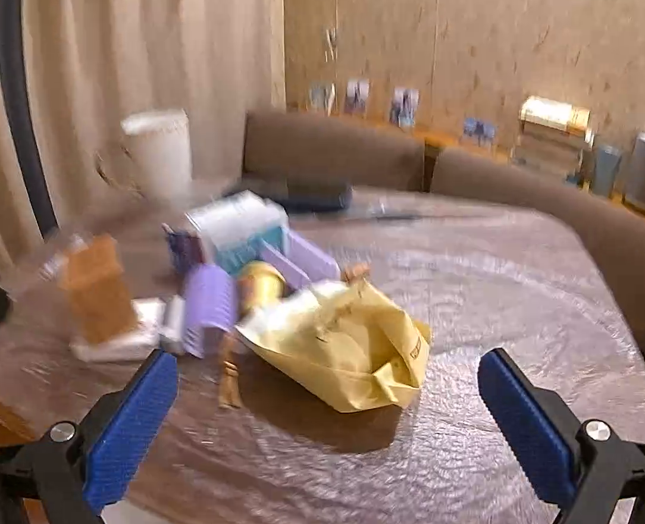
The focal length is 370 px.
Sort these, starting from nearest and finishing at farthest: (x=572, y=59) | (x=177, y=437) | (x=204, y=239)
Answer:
1. (x=177, y=437)
2. (x=204, y=239)
3. (x=572, y=59)

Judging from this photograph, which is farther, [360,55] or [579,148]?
[360,55]

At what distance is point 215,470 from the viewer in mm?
191

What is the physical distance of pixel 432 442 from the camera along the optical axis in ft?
0.669

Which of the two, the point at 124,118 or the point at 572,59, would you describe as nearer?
the point at 572,59

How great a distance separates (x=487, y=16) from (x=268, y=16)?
1.034 meters

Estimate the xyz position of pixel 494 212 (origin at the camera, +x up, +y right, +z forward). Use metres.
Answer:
(0.066, 0.232, 0.451)

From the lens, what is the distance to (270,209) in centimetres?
35.5

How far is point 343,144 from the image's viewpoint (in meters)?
1.336

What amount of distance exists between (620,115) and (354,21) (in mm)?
1149

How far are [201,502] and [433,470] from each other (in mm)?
140

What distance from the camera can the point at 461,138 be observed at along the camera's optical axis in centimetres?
127.6

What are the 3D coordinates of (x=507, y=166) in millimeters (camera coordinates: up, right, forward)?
(291, 569, 996)

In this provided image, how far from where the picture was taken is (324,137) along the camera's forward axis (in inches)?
54.51

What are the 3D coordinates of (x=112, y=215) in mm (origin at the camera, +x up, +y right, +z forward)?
(65, -301, 458)

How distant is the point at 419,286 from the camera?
334mm

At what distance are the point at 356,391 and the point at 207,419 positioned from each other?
0.103m

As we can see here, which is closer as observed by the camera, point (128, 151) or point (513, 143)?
point (128, 151)

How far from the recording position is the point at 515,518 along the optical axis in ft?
0.495

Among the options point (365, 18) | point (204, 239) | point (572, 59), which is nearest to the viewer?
point (204, 239)

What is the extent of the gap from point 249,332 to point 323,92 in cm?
156.8

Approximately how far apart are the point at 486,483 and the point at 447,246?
263mm

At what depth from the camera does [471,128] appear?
47.53 inches
